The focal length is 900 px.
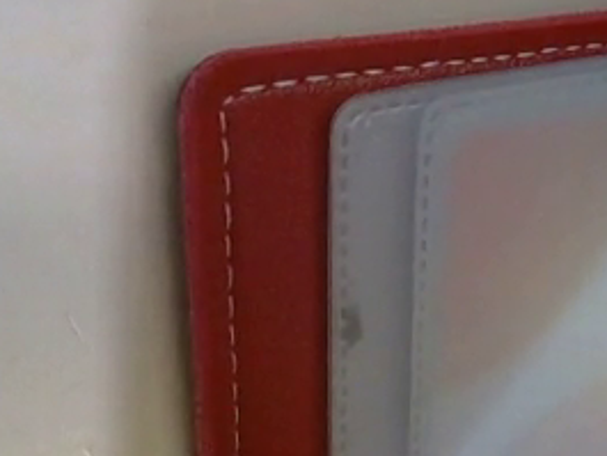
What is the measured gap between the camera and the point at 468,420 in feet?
0.333

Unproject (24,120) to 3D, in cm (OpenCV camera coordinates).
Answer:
(-2.2, -0.9, 7.0)

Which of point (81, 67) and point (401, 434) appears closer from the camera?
point (81, 67)

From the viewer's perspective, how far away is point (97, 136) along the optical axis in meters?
0.074

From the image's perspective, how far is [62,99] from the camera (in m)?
0.071

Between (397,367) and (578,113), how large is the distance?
33 mm

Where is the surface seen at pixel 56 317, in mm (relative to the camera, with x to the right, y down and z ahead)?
(-21, 8, 76)

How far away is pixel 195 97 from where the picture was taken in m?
0.075

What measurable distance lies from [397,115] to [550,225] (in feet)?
0.082

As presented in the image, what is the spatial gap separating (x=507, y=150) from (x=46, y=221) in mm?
47

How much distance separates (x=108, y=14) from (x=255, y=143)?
1.7 cm

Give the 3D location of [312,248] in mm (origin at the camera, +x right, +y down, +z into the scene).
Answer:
(1, 2, 84)

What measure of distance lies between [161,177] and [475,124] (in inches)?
1.26

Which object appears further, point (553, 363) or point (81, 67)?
point (553, 363)

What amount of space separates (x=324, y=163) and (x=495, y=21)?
0.025m

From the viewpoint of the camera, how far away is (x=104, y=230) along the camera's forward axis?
0.077 metres

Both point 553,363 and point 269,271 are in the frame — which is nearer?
point 269,271

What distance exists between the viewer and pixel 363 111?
82 mm

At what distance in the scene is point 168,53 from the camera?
7.5 centimetres

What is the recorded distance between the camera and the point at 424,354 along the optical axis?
0.095m

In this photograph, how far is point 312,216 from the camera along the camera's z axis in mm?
83
